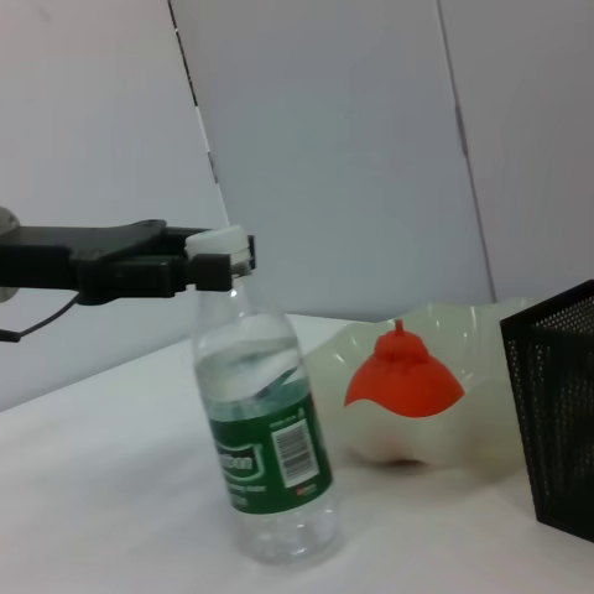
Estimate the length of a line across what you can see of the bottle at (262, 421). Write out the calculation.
Physical size: about 17.7 cm
Opposite edges: (215, 230), (297, 558)
Apparent size = sqrt((297 - 215)^2 + (558 - 230)^2) = 338 px
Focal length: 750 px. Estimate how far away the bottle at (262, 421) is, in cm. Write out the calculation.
Distance from the camera = focal length * physical size / apparent size = 750 * 17.7 / 338 = 39.3 cm
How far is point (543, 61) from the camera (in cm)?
59.6
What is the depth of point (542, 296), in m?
0.67
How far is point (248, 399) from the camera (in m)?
0.38
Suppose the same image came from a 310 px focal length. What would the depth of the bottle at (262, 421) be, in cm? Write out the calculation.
Distance from the camera = focal length * physical size / apparent size = 310 * 17.7 / 338 = 16.2 cm
